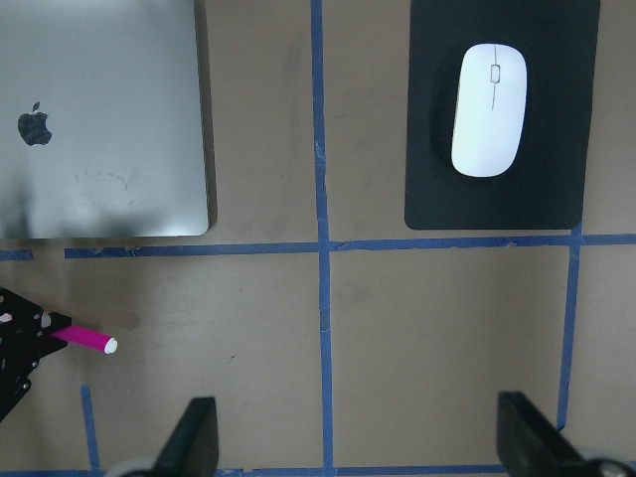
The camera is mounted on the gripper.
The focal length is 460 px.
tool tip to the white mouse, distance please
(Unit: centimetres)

The white mouse is located 32.8 cm from the end effector's fingertips.

